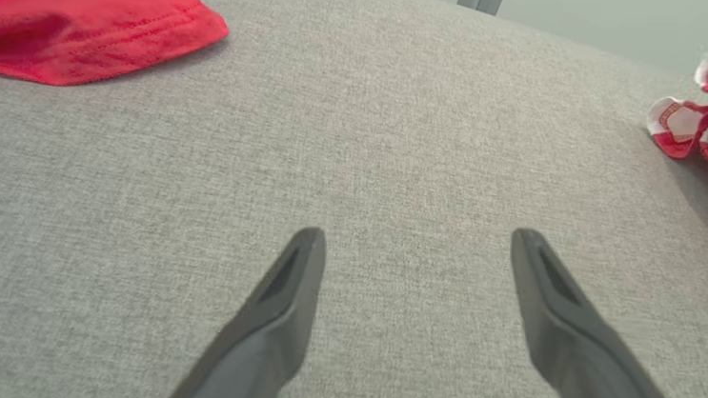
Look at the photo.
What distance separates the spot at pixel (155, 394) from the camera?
5.4 in
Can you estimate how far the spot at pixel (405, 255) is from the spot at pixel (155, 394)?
3.8 in
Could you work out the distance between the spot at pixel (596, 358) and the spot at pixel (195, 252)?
5.3 in
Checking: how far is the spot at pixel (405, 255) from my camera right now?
7.2 in
